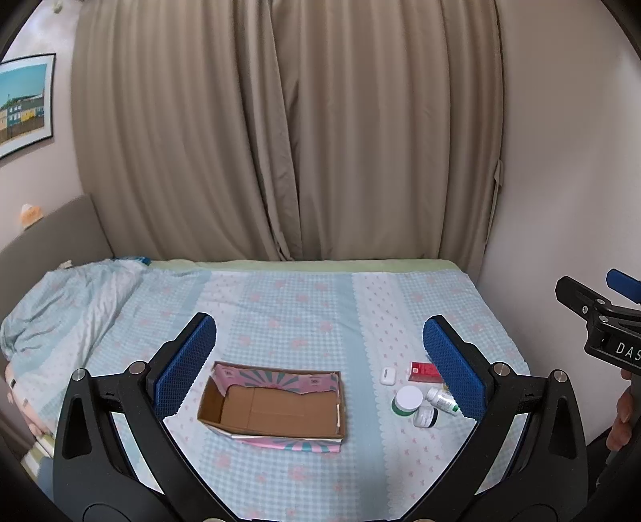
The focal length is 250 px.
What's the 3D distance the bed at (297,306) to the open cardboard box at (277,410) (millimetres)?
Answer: I get 425 mm.
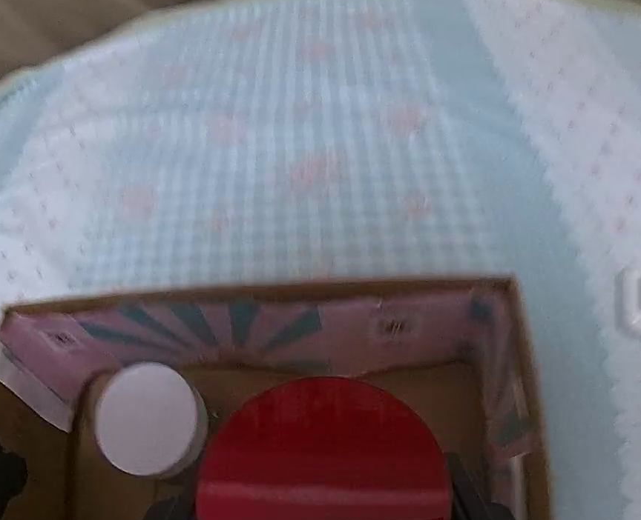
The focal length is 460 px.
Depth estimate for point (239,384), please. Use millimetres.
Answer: Looks like 266 mm.
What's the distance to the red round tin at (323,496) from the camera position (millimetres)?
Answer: Looks like 79 mm.
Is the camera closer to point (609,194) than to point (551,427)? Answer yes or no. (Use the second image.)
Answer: No.
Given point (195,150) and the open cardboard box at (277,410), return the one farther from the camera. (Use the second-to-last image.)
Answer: Point (195,150) sits farther back.
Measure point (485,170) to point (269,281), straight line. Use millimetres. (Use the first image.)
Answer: Roughly 1077 mm in a straight line.
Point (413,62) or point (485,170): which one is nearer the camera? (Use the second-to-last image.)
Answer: Point (413,62) is in front.
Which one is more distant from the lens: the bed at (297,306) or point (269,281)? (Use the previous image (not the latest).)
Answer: That would be point (269,281).
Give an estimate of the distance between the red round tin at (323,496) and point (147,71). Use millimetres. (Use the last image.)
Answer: Looks like 553 mm.
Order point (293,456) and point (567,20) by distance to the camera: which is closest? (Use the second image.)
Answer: Point (293,456) is closer to the camera.
